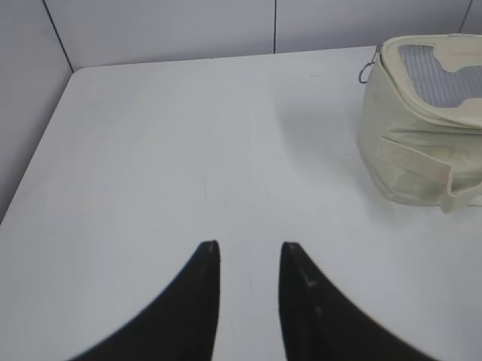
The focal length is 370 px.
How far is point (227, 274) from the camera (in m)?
0.395
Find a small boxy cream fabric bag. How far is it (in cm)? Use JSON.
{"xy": [422, 128], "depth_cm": 36.5}
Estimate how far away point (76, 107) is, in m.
0.628
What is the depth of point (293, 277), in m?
0.095
